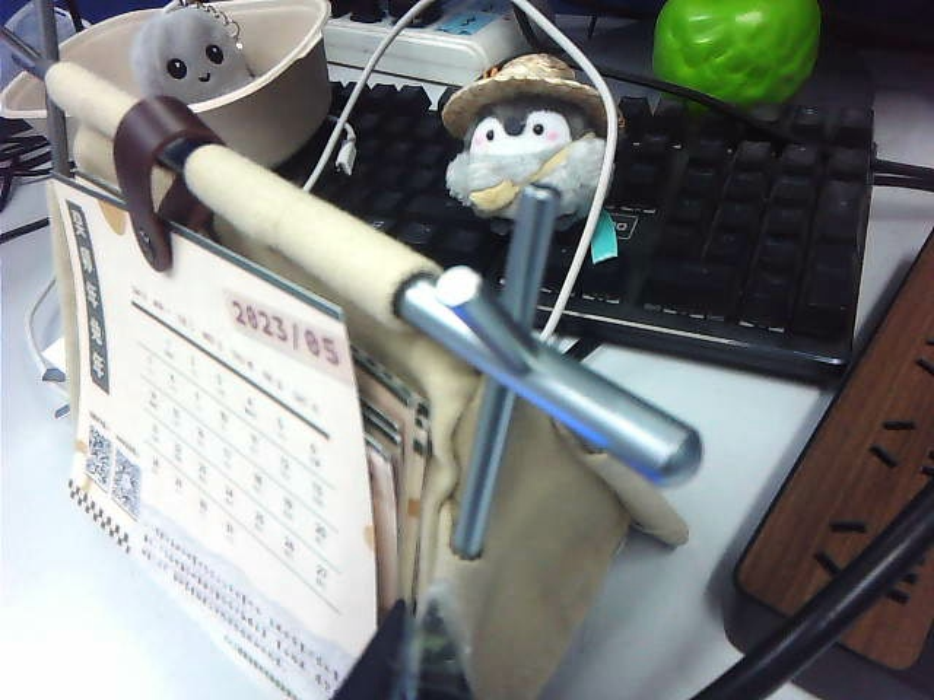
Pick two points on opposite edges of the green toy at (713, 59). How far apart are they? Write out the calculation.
Actual span ≈ 7.8 cm
Edges: (653, 59), (816, 59)
Span in the image = 816 − 653 = 163 px
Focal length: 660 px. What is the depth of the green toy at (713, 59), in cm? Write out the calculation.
Depth = focal length × actual span ÷ span in the image = 660 × 7.8 ÷ 163 = 31.6 cm
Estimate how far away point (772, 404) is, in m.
0.253
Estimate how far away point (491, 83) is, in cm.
25.9
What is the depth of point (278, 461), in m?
0.143
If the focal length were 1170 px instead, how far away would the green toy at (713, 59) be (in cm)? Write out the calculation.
Depth = focal length × actual span ÷ span in the image = 1170 × 7.8 ÷ 163 = 56.0 cm
